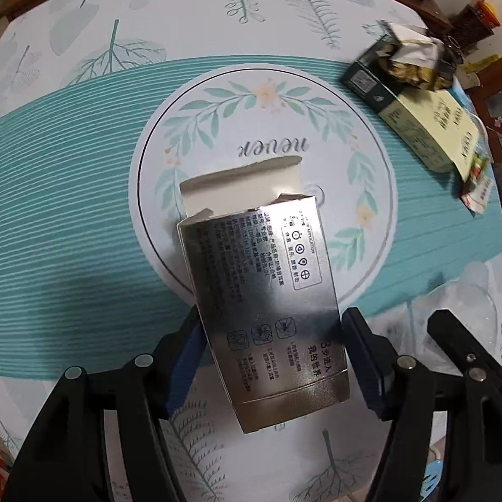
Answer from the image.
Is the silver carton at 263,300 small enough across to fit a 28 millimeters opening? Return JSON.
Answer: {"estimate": false}
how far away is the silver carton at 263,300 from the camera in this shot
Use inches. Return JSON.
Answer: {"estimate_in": 4.1}
